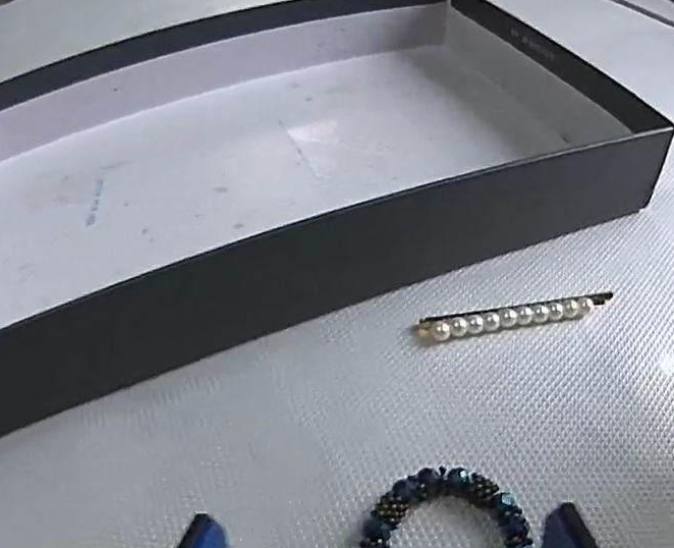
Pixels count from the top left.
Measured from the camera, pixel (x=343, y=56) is 32.1 cm away.
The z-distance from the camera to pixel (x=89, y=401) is 17.7 cm.
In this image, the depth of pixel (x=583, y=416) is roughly 16.7 cm.
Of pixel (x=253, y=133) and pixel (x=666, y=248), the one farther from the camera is pixel (x=253, y=133).
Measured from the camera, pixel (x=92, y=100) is 27.8 cm away.
